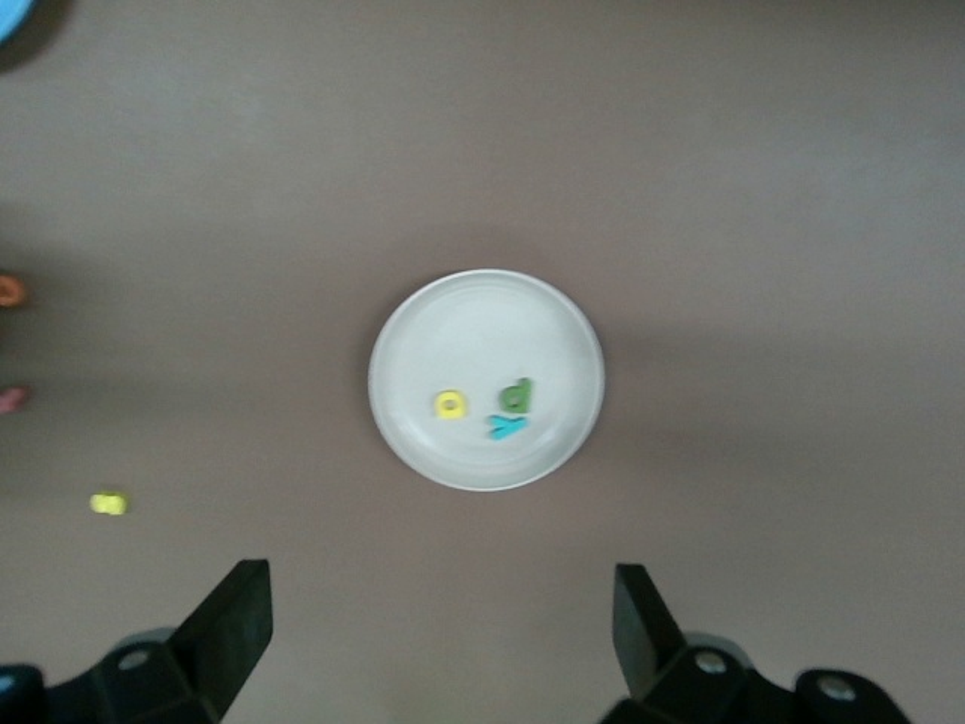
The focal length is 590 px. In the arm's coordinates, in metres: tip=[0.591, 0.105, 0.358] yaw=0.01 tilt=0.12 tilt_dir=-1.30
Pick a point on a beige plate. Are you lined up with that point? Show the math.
Beige plate: pixel (483, 325)
Spot straight below the gripper: (457, 339)
Gap right in the image ≈ 0.022 m
Gap up in the image ≈ 0.013 m
Image right, in the arm's axes = (cos(yaw), sin(yaw)) = (cos(0.01), sin(0.01)) = (1.000, 0.010)
Image up, in the arm's axes = (-sin(yaw), cos(yaw)) = (-0.010, 1.000)
Move = gap right × image right + gap up × image up = 0.022 × (1.000, 0.010) + 0.013 × (-0.010, 1.000) = (0.022, 0.013) m
Goal = tip + move = (0.591, 0.105) + (0.022, 0.013) = (0.613, 0.118) m
Distance to move = √(0.022² + 0.013²) = 0.026 m
Lined up (within 0.02 m)? 0.026 ≥ 0.02, so no
